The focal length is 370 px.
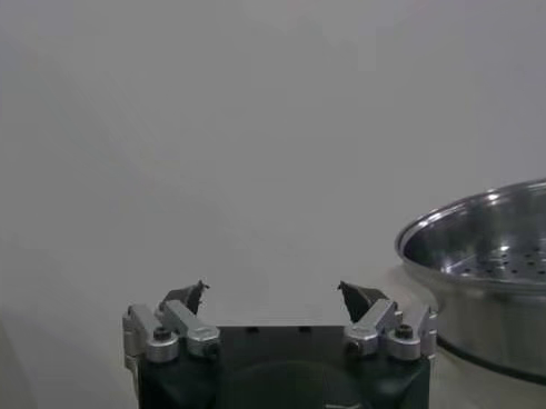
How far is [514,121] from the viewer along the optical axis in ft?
1.995

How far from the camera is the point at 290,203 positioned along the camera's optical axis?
2.024 ft

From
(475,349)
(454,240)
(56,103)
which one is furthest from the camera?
(56,103)

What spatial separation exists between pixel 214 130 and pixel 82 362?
489 millimetres

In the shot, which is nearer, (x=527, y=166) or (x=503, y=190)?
(x=503, y=190)

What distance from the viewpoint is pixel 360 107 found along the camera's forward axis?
0.593 metres

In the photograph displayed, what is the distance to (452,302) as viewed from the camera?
11.81 inches

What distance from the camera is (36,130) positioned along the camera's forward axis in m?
0.581

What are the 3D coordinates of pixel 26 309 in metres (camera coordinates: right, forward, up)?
(-0.446, 0.630, -0.189)

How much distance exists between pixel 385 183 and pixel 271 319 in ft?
1.006

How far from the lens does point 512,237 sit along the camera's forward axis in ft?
1.421

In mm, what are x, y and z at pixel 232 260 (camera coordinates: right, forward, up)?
(-70, 631, -97)

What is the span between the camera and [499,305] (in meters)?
0.267

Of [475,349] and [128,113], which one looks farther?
[128,113]

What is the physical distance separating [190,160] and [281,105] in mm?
173

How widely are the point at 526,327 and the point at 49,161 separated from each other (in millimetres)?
660

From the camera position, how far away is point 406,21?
1.879 ft

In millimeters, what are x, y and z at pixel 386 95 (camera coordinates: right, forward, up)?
(179, 591, 174)

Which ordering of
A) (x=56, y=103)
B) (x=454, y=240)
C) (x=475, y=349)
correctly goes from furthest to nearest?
(x=56, y=103)
(x=454, y=240)
(x=475, y=349)

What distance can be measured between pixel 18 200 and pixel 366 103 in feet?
1.982

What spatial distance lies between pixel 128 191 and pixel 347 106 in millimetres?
387

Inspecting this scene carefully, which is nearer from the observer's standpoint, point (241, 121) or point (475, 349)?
point (475, 349)

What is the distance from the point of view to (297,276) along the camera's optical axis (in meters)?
0.641
